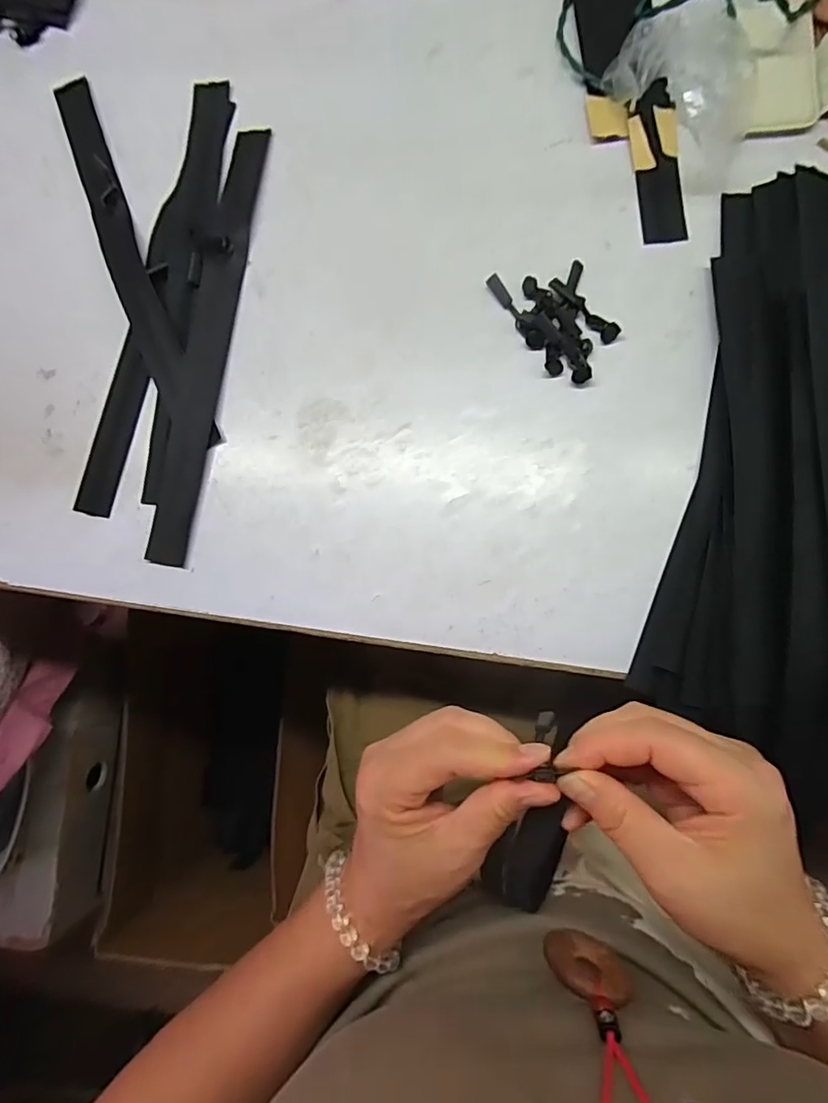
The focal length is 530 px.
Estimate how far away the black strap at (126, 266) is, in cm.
42.6
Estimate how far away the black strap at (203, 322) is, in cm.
40.0
